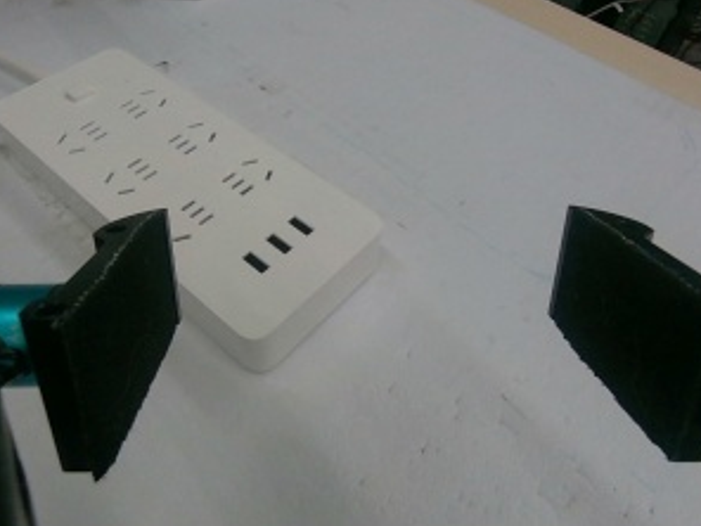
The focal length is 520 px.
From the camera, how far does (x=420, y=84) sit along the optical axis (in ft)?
1.16

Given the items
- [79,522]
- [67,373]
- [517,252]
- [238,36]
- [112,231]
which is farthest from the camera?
[238,36]

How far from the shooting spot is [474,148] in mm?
315

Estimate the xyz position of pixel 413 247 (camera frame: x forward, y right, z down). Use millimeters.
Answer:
(265, 31, -8)

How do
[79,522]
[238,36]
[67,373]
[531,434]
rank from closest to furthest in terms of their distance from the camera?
1. [67,373]
2. [79,522]
3. [531,434]
4. [238,36]

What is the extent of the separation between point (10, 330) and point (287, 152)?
0.24m

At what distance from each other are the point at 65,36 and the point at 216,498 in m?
0.35

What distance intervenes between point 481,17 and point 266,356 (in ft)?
1.11

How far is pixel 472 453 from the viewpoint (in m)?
0.20

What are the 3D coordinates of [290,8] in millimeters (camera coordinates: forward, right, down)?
(408, -48, -202)

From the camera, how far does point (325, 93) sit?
1.117 ft

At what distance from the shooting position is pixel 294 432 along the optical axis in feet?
0.67

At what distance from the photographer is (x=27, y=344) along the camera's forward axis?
2.74 inches

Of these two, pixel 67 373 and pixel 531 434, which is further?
pixel 531 434

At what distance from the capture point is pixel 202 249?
219 millimetres

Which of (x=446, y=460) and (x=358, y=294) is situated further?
(x=358, y=294)

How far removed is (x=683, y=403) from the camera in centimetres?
8.1

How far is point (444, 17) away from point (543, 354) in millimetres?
292

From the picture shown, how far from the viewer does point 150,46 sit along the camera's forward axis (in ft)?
1.20

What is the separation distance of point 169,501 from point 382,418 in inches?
3.42

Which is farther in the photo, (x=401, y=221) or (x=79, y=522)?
(x=401, y=221)

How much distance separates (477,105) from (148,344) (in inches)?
11.72

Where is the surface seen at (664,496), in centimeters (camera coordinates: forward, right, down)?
(19.9, 11.8, 8.8)
